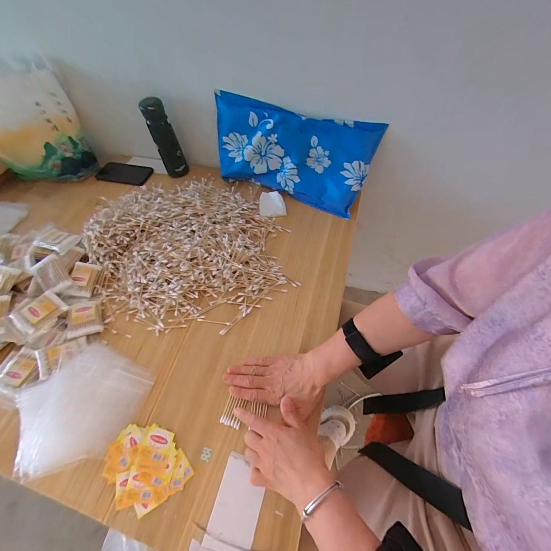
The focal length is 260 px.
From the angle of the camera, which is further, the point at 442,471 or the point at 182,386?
the point at 182,386

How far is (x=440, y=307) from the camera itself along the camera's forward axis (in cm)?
30.4

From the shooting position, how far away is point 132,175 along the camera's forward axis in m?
0.749

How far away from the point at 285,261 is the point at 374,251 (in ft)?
1.324

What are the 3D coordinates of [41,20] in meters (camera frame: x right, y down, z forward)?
(-0.490, -0.533, 0.549)

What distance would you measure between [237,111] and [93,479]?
2.302 ft

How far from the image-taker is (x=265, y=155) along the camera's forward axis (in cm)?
60.5

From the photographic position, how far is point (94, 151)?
30.22 inches

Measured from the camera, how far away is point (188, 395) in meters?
0.438

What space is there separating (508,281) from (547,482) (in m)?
0.154

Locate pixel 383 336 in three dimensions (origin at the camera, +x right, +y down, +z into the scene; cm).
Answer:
(14.6, 8.2, 35.4)

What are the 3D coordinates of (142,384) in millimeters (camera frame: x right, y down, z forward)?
(-223, 184, 441)

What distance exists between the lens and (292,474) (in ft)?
1.060

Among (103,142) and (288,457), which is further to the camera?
(103,142)

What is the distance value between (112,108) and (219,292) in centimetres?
58.8

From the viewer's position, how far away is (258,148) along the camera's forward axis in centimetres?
59.8

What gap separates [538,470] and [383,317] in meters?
0.192

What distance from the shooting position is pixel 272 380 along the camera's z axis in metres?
0.424

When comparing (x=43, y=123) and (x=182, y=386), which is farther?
(x=43, y=123)

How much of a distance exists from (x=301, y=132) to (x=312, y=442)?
55.6 cm

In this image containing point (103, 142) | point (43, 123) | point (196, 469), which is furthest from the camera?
point (103, 142)

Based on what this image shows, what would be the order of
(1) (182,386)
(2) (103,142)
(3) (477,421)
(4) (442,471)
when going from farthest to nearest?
1. (2) (103,142)
2. (1) (182,386)
3. (4) (442,471)
4. (3) (477,421)

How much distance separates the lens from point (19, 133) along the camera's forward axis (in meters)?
0.647
